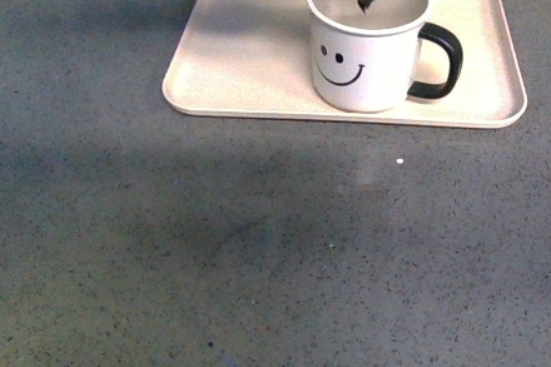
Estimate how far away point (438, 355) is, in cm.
29.5
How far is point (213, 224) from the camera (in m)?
0.351
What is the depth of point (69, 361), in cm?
28.9
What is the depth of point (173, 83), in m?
0.429
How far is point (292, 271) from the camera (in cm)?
32.6
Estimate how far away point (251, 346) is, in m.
0.296
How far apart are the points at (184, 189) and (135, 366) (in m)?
0.126
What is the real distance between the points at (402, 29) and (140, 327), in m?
0.262
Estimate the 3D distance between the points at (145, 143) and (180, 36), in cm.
12.5
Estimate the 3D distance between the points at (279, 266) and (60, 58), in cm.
30.8
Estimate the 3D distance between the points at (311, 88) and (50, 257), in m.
0.235
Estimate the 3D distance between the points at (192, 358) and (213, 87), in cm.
22.0
